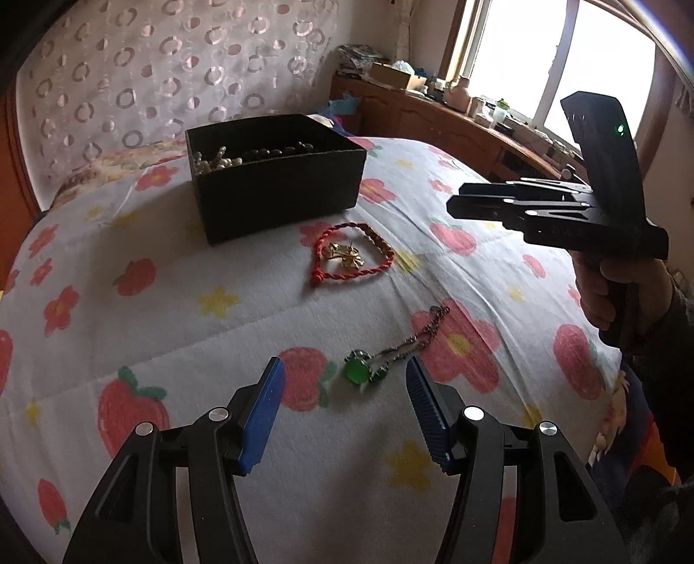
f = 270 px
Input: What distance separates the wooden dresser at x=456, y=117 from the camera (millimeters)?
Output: Somewhere near 1094 mm.
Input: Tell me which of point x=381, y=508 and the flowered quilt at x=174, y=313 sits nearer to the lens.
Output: Pretty sure it's point x=381, y=508.
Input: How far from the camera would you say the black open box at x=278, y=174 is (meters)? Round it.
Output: The depth is 0.16 m.
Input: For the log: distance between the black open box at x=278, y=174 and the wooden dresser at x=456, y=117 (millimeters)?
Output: About 1416 mm, straight-line.
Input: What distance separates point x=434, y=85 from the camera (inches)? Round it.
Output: 53 in.
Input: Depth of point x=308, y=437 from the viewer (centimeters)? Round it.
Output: 11 cm.
